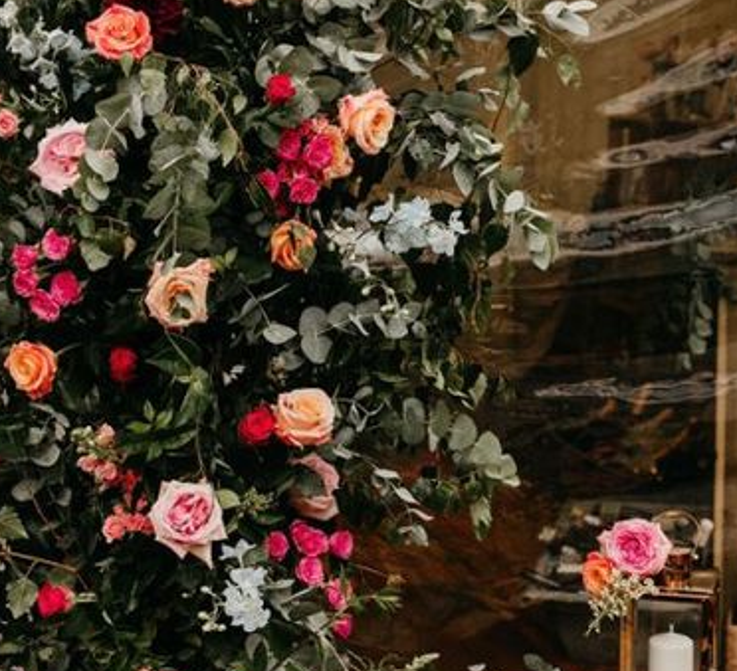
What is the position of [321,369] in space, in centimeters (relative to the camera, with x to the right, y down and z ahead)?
(-6, 4, 219)

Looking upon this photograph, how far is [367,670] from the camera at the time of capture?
219 cm

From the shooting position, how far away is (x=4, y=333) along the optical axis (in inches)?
83.5

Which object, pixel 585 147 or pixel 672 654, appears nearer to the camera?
pixel 672 654

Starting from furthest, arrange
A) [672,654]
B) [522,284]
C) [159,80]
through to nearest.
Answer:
[522,284] > [672,654] > [159,80]

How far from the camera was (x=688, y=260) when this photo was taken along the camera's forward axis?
11.7 ft

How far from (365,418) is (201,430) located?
25 cm

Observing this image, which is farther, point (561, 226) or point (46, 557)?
point (561, 226)

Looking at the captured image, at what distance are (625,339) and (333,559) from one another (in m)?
1.48

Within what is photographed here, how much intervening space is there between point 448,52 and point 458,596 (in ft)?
6.19

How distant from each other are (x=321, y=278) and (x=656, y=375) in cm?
162

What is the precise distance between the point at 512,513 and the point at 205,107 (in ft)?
6.64

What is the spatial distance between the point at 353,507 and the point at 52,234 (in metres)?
0.60

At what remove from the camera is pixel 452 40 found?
2.18m

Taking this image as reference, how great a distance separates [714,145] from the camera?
3.52 metres

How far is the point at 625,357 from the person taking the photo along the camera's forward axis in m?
3.59

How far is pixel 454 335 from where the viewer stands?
2.30 meters

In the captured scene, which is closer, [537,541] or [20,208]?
[20,208]

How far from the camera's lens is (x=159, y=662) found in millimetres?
2026

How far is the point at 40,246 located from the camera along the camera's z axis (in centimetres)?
202

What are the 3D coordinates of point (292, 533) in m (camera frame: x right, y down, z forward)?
(-0.10, 0.25, 2.10)

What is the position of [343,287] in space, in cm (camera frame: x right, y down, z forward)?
(-3, -6, 217)

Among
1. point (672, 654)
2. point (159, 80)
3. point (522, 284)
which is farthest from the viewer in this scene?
point (522, 284)
